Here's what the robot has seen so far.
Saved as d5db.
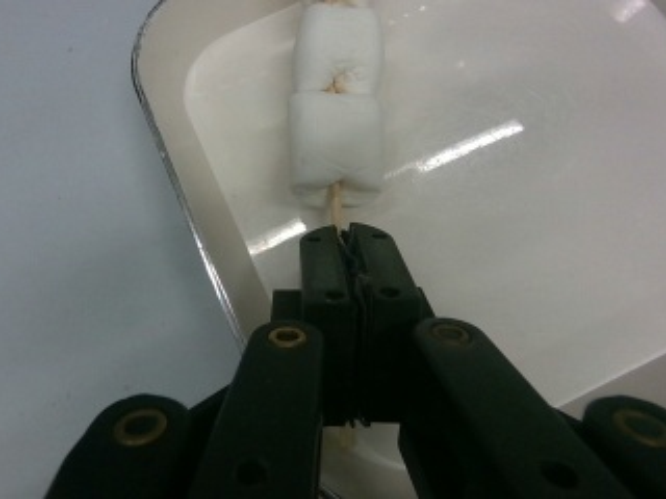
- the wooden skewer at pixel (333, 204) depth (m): 0.102
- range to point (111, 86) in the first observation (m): 0.141
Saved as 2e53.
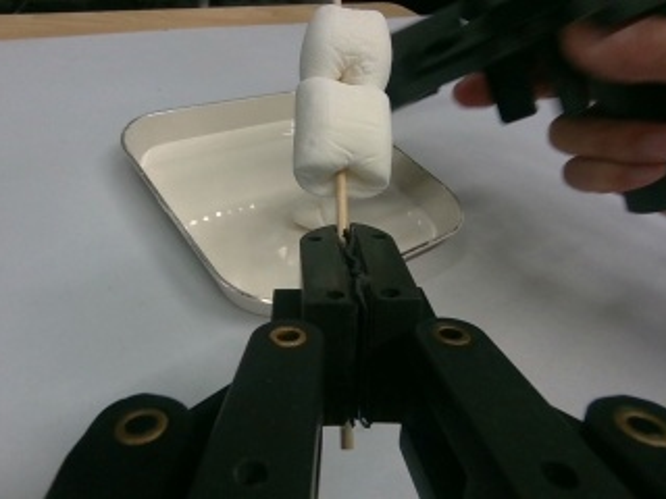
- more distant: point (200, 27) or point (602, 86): point (200, 27)
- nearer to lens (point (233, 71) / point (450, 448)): point (450, 448)
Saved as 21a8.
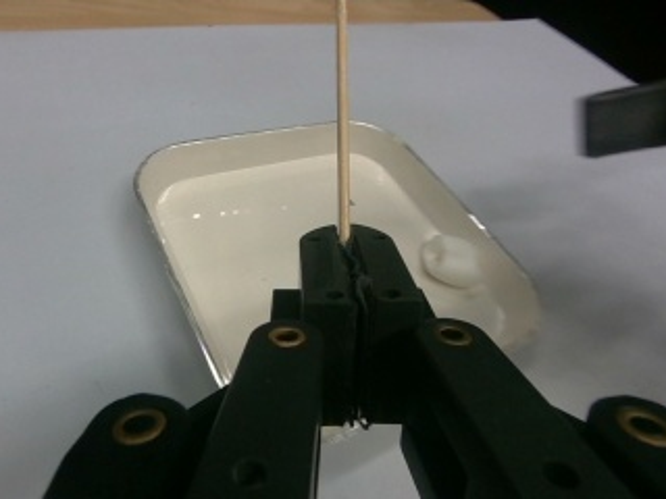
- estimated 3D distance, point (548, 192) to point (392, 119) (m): 0.112
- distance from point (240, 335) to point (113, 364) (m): 0.047
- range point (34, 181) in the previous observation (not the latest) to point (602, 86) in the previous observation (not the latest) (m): 0.265
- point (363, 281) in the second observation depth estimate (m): 0.086
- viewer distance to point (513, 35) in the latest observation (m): 0.481
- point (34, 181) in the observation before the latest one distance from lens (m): 0.217
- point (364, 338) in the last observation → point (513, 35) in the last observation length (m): 0.500
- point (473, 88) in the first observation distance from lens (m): 0.132
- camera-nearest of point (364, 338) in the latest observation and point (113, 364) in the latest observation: point (364, 338) in the latest observation
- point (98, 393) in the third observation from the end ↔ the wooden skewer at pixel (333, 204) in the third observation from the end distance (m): 0.077
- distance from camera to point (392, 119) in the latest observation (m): 0.312
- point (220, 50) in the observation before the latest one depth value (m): 0.371
